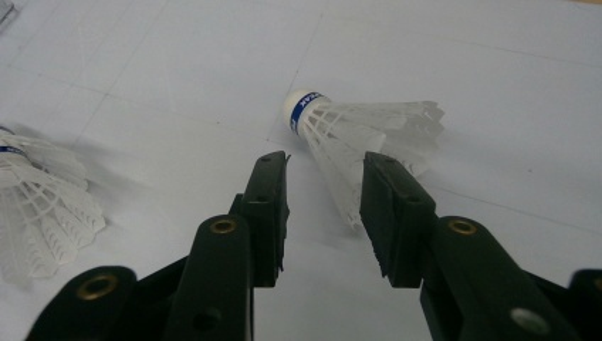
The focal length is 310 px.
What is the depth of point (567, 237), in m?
0.150
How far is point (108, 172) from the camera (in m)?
0.186
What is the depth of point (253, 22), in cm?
21.9
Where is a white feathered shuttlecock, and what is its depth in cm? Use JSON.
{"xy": [51, 213], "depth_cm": 18.0}
